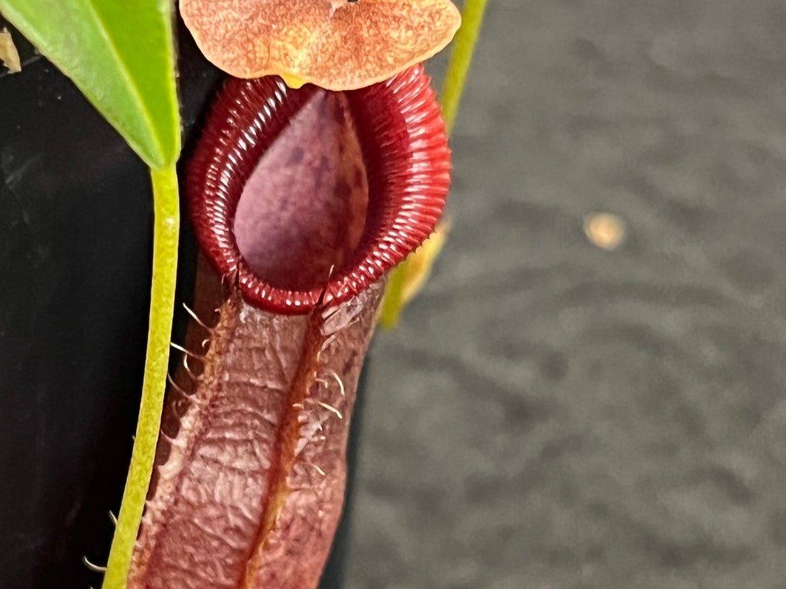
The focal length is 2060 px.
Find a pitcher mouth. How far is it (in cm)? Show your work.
Position in the image: (317, 186)
Edge pixels: (198, 239), (445, 131)
Apparent span = √((445 − 198)² + (239 − 131)²) = 270 px
Actual span ≈ 2.5 cm
Distance from the camera = focal length × actual span / apparent span = 2060 × 2.5 / 270 = 19.1 cm
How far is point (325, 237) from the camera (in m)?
0.199
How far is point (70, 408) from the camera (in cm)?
19.3
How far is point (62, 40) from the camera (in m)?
0.155
